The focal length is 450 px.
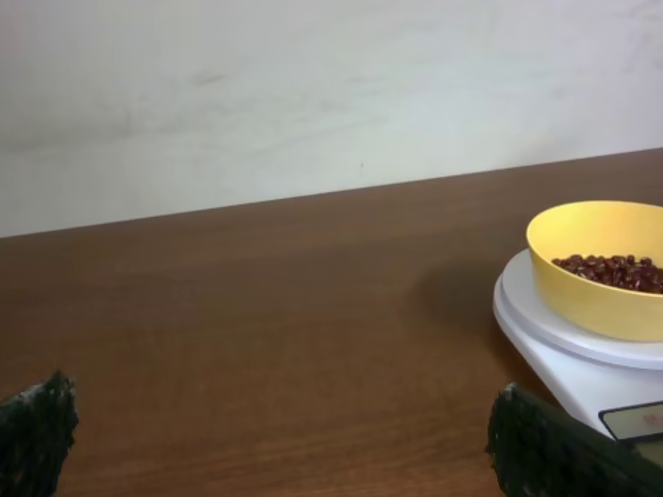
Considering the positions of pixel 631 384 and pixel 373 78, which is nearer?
pixel 631 384

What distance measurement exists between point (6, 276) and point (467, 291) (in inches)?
19.88

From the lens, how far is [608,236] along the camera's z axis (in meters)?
0.363

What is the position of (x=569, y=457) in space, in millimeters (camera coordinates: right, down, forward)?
(39, 35, 77)

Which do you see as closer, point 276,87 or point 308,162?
point 276,87

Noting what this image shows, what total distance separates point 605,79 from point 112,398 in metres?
0.686

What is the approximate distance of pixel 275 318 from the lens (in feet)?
1.301

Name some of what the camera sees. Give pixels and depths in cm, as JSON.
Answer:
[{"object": "pale wall", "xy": [260, 95], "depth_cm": 55.6}, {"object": "bowl", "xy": [627, 311], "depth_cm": 27.5}]

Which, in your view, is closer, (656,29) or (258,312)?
(258,312)

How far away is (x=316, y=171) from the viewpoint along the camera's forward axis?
2.022ft

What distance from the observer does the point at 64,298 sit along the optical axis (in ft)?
1.442

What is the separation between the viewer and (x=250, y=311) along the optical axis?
0.407 meters

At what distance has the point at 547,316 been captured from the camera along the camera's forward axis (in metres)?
0.319

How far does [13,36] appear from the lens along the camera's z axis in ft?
1.557

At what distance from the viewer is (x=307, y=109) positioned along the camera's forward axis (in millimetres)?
574

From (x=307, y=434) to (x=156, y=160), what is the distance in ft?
1.396

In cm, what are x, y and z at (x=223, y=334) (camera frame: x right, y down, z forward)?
(-9.4, 7.4, 37.9)

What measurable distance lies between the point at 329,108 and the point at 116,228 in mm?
326
